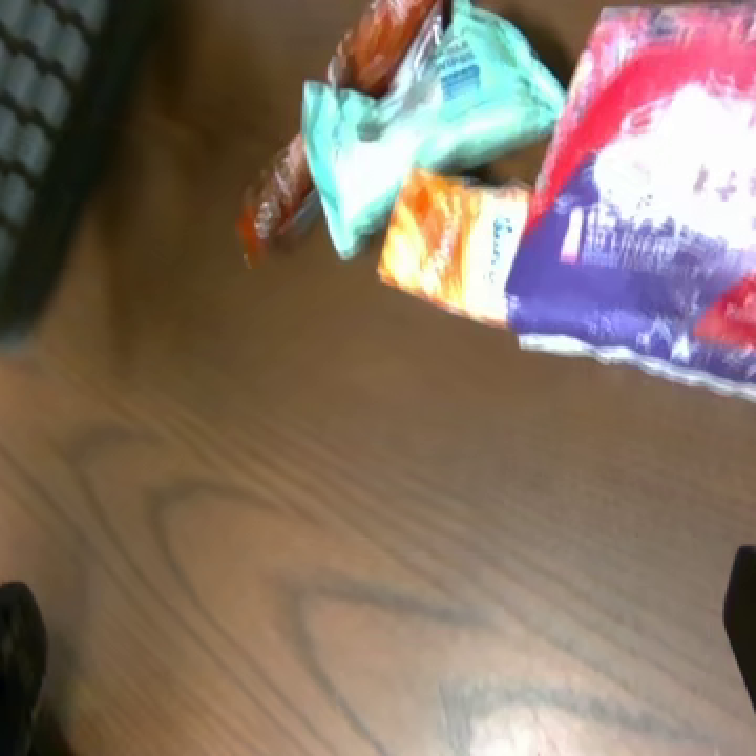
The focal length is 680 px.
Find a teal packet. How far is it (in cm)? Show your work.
Pixel: (475, 101)
Opposite edges: (313, 180), (529, 45)
Apparent size = √((529 − 313)² + (180 − 45)²) = 255 px
Physical size ≈ 11.4 cm
Distance = focal length × physical size ÷ apparent size = 680 × 11.4 ÷ 255 = 30.4 cm
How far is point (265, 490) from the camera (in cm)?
35.2
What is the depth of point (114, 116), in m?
0.50
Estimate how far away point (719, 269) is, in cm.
20.2
